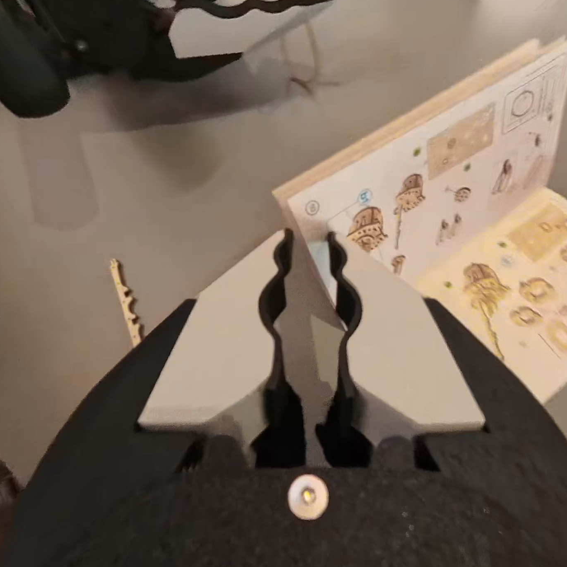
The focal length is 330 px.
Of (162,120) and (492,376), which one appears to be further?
(162,120)

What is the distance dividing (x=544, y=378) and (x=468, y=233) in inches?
3.49

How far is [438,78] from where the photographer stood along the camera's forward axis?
239 millimetres

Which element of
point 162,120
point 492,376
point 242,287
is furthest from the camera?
point 162,120

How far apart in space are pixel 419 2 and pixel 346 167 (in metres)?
0.251

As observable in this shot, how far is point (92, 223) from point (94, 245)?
17mm

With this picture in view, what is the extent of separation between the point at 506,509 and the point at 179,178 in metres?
0.237

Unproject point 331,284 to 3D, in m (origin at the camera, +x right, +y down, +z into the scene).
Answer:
(0.025, 0.000, 0.164)

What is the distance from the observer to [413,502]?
0.049 metres

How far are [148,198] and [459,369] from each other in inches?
8.63

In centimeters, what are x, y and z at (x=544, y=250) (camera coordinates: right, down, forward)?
(15.9, -2.0, 18.7)

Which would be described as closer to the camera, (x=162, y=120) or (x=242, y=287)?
(x=242, y=287)

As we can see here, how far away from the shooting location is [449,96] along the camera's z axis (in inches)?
5.65

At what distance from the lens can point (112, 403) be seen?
72 millimetres

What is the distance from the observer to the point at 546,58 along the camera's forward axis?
0.142 meters

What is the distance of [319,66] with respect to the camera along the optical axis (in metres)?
0.253

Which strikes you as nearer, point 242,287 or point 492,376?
point 492,376

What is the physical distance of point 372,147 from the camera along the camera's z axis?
0.137 m

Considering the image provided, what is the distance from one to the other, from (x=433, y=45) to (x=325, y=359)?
26.2cm

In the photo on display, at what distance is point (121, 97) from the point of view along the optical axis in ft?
0.859

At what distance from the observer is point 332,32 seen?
0.264m

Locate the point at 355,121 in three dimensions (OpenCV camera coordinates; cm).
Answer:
(5.4, -11.9, 23.4)

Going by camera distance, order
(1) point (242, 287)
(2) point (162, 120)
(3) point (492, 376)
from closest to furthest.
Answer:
(3) point (492, 376)
(1) point (242, 287)
(2) point (162, 120)
